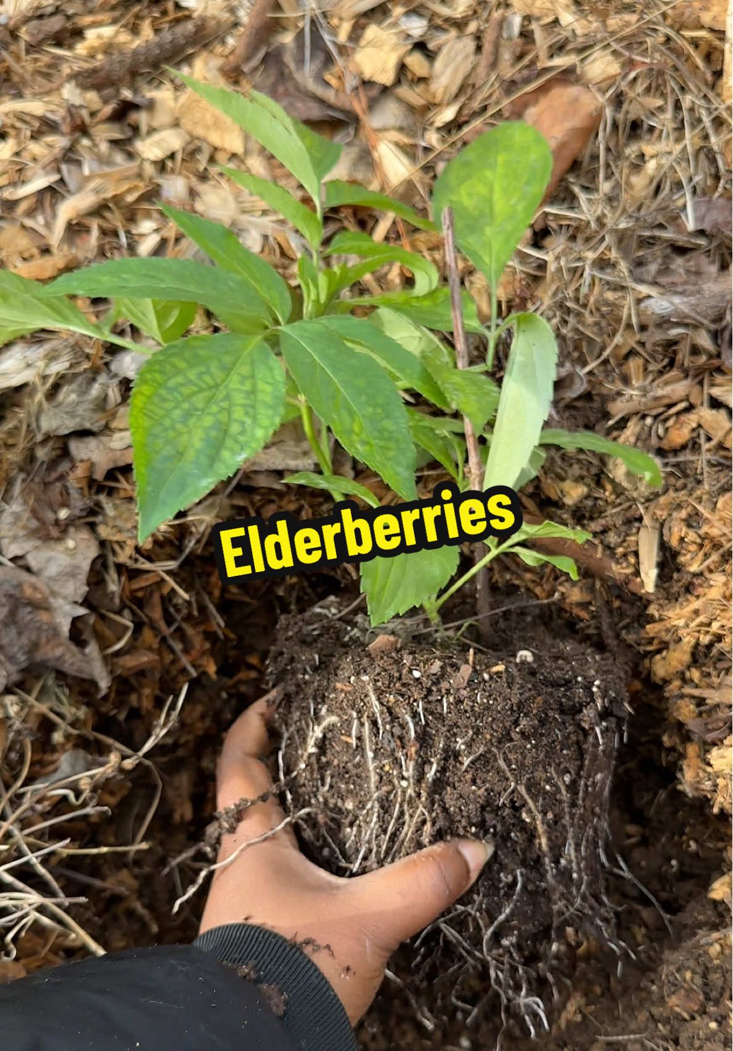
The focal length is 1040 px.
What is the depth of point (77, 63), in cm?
49.9
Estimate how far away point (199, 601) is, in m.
0.49
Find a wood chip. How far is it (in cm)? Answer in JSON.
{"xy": [563, 124], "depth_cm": 46.1}
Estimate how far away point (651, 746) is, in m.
0.49
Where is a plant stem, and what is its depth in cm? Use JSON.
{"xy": [468, 426], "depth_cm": 37.3}
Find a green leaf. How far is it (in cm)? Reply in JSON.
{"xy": [170, 286], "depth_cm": 31.2}
